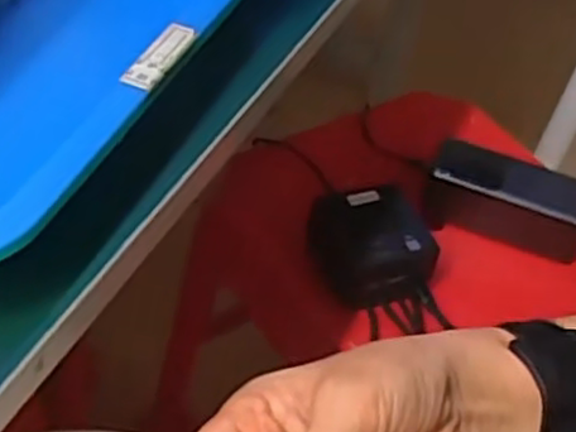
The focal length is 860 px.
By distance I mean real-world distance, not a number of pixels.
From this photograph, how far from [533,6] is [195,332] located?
2.774 feet

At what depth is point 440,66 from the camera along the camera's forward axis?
1527 millimetres

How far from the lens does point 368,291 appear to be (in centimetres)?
62.7

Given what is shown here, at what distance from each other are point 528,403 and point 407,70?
1.205 meters

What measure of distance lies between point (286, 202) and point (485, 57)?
0.942 meters

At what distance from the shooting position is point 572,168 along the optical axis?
153.0 centimetres

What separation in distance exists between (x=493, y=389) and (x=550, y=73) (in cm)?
136.8

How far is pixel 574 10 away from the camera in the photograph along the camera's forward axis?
4.892ft

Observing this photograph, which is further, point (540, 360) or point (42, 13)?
point (42, 13)

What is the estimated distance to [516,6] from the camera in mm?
1447

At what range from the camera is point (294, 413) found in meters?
0.322

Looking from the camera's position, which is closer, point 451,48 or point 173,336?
point 173,336

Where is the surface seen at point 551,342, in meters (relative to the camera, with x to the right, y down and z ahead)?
(0.110, 0.053, 0.367)

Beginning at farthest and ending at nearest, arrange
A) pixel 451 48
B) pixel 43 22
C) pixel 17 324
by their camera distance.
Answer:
pixel 451 48 > pixel 43 22 > pixel 17 324

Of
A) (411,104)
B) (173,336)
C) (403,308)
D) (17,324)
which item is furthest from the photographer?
(173,336)

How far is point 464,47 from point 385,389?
1.277 meters

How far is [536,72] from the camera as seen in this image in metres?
1.604

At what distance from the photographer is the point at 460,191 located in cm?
69.4

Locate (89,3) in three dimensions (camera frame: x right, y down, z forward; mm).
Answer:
(-102, -109, 435)

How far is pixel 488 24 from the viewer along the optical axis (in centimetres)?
147.0

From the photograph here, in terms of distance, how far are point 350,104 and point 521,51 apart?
326 mm

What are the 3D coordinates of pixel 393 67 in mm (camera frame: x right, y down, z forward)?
(180, -254, 1481)

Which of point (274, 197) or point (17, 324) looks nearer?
point (17, 324)
